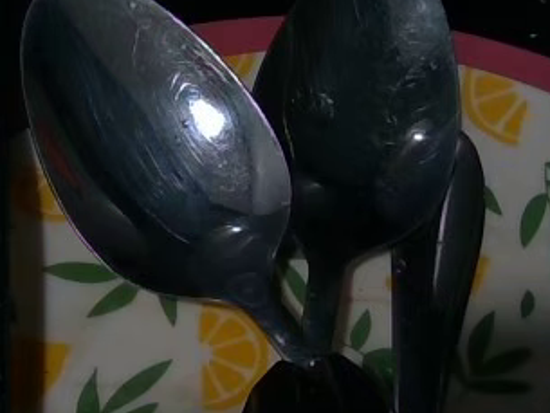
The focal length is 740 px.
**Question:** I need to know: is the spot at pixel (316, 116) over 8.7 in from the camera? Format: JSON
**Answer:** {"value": false}

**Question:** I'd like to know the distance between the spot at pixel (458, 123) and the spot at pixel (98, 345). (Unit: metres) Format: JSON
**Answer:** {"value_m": 0.073}

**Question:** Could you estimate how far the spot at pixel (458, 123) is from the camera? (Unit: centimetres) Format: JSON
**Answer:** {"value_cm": 12.9}

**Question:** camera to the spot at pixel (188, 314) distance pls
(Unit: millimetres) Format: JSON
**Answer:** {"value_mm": 131}

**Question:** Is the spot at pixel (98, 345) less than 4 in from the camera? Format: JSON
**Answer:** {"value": false}

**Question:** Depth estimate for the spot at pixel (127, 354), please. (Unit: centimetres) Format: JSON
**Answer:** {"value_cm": 12.5}

